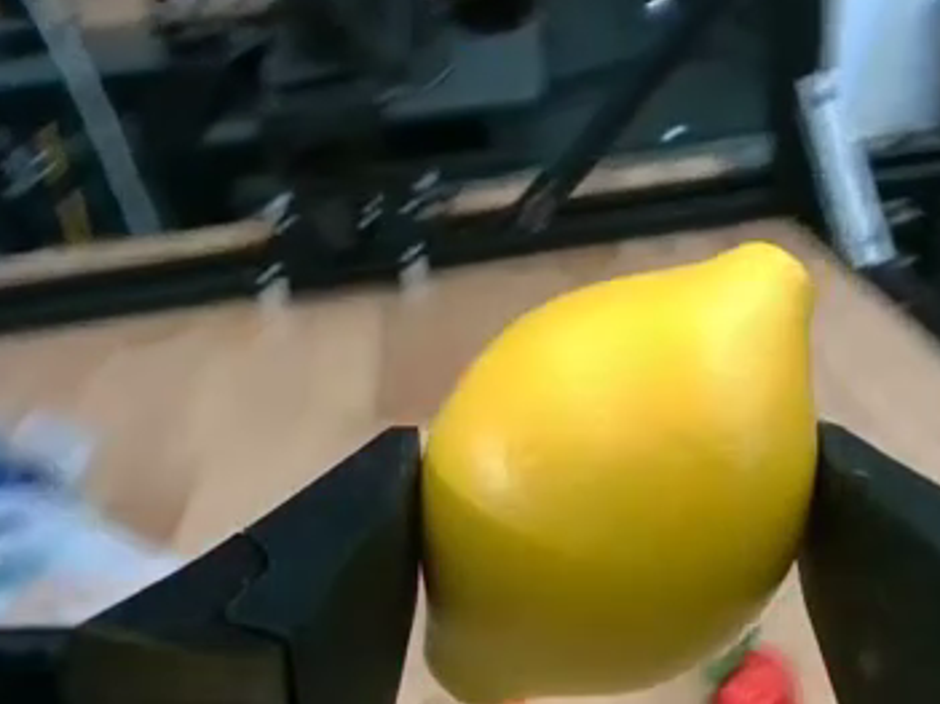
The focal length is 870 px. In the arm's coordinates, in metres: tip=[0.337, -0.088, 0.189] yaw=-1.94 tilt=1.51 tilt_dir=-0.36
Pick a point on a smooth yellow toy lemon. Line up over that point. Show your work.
Smooth yellow toy lemon: at (625, 475)
Spot straight below the gripper: (613, 473)
Offset right in the image ≈ 0.000 m
Offset up in the image ≈ -0.022 m
Image right, in the arm's axes = (cos(yaw), sin(yaw)) = (cos(-1.94), sin(-1.94)) = (-0.361, -0.933)
Image up, in the arm's axes = (-sin(yaw), cos(yaw)) = (0.933, -0.361)
Move = offset right × image right + offset up × image up = 0.000 × (-0.361, -0.933) + (-0.022) × (0.933, -0.361) = (-0.021, 0.008) m
New position = tip + move = (0.337, -0.088) + (-0.021, 0.008) = (0.316, -0.080) m
Length of the move = √((-0.021)² + 0.008²) = 0.022 m
Lined up before moving (within 0.02 m)? 0.022 ≥ 0.02, so no
